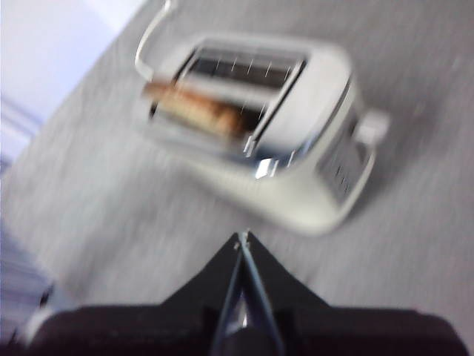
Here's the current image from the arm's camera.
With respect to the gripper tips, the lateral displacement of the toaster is 2 inches right.
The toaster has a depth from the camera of 11 inches.
